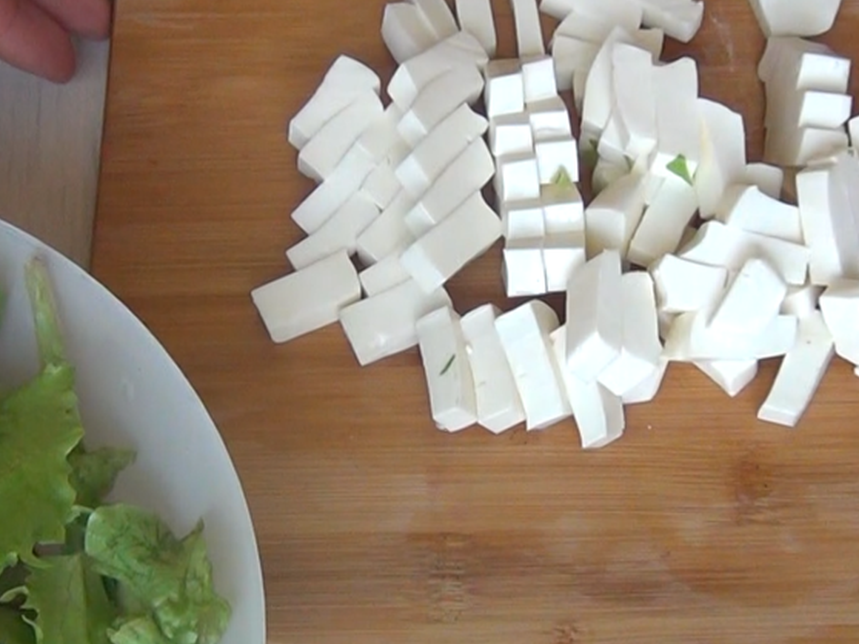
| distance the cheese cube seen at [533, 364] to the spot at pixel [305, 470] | 6.7cm. |
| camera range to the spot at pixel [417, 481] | 47.3cm. |
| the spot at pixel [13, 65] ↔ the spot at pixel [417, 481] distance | 18.0cm. |
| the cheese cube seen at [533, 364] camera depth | 47.2cm. |
